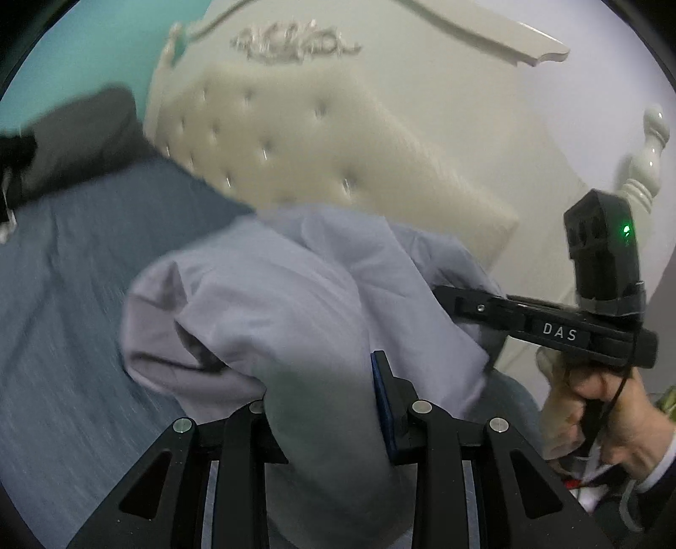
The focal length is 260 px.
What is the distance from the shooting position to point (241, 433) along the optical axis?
0.062 meters

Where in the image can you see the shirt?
(296, 304)

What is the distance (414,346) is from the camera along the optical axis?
112mm

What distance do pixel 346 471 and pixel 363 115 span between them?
18.20 inches

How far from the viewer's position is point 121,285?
0.970ft

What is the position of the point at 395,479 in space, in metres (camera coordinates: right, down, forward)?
(0.018, 0.064, 0.068)

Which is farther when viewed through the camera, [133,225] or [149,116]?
[149,116]

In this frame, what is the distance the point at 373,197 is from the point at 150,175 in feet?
2.087

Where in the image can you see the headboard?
(338,139)

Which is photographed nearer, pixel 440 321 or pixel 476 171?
pixel 440 321

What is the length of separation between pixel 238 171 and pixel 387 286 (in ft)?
1.842

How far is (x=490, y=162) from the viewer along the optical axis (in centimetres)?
30.8

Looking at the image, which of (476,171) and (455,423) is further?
(476,171)

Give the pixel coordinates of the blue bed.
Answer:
(76,296)

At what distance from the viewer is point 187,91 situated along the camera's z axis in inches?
19.61

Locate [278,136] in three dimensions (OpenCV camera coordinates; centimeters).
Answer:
(-12.7, -30.9, 46.7)

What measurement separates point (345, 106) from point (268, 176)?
229 mm

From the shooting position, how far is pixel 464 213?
0.355 m

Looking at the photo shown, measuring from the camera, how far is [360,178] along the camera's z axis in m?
0.420

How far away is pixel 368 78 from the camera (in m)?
0.340
